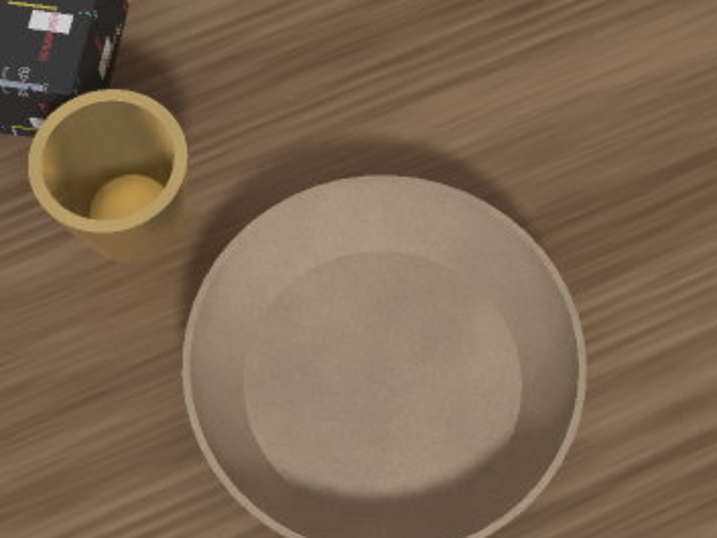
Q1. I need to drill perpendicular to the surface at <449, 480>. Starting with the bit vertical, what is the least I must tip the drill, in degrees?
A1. 0

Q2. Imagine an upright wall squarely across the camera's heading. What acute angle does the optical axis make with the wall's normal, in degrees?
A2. 68

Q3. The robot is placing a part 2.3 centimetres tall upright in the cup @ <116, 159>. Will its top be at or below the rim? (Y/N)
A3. Y

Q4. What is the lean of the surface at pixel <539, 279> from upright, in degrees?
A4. 26

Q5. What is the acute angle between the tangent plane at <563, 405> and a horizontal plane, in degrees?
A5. 63

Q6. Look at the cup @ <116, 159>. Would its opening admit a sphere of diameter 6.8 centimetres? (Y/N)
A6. N

